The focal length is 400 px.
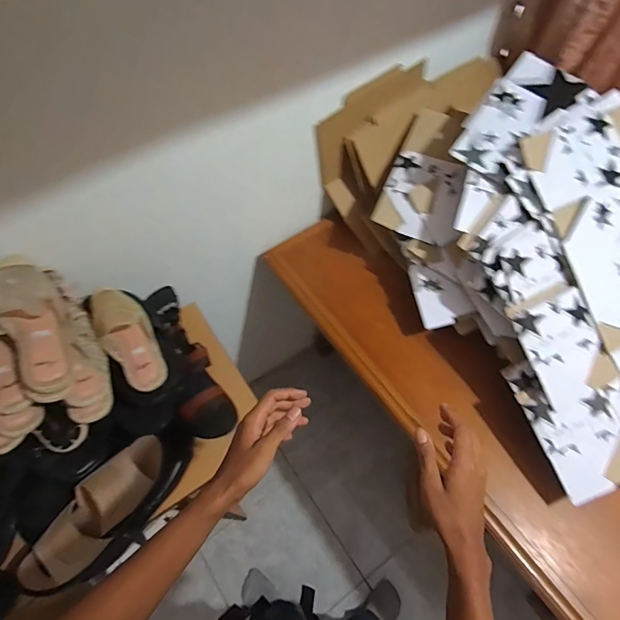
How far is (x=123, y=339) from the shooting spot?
2.385 ft

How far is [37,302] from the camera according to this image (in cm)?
63.6

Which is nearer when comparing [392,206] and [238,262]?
[392,206]

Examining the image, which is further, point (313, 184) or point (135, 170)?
point (313, 184)

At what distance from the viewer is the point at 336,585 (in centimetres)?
129.2

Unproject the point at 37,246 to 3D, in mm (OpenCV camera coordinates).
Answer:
(-510, -118, 767)

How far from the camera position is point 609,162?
0.74 m

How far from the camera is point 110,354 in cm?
72.0

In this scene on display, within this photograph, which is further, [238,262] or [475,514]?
[238,262]

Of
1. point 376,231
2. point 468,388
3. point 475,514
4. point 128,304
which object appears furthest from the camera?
point 376,231

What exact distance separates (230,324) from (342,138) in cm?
62.6

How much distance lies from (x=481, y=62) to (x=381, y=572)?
1531 mm

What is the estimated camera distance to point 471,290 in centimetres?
80.1

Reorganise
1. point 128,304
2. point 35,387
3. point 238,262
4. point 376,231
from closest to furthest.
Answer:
point 35,387 < point 128,304 < point 376,231 < point 238,262

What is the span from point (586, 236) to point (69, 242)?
98.1cm

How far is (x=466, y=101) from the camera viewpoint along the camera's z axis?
1.06 metres

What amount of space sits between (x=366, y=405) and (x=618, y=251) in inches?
38.87

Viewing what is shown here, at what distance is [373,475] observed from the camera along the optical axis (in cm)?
145.6

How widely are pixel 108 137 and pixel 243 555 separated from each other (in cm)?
128.1

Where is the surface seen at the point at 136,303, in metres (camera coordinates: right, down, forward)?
(-0.326, -0.012, 0.768)

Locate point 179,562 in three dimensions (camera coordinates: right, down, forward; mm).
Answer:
(-138, 268, 423)

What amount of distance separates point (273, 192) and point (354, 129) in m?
0.24

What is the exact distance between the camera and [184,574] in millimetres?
1289
